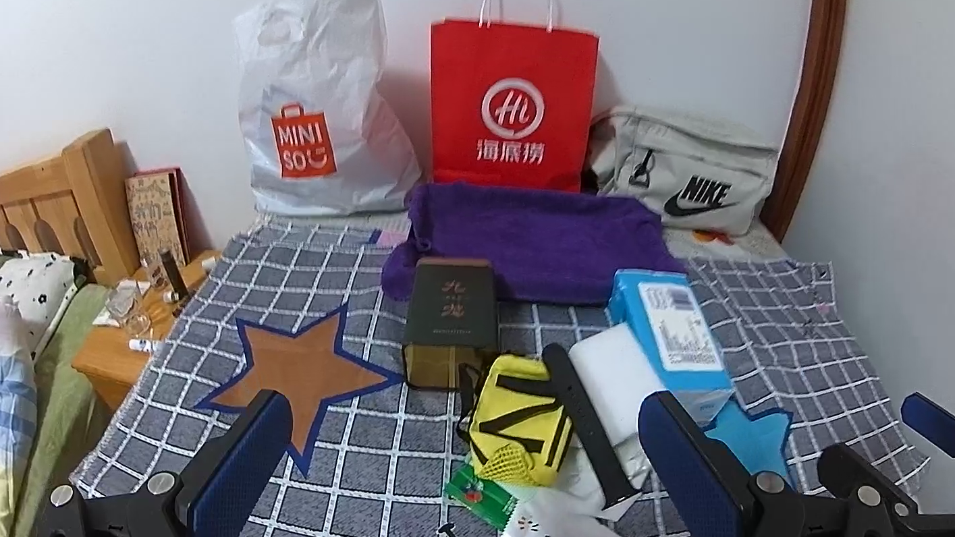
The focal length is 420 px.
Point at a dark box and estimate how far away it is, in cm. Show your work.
Location: (452, 320)
Edges: (405, 323), (497, 323)
Apparent size = 497 - 405 = 92 px
True size: about 7.7 cm
Distance from the camera = focal length * true size / apparent size = 420 * 7.7 / 92 = 35.2 cm
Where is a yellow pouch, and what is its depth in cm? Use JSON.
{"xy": [520, 430], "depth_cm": 29.0}
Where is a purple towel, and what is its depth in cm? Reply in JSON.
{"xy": [553, 247], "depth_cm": 54.5}
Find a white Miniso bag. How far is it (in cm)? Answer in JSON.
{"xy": [324, 143], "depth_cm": 48.3}
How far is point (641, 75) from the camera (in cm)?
60.4
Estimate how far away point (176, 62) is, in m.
0.57
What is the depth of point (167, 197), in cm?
69.2
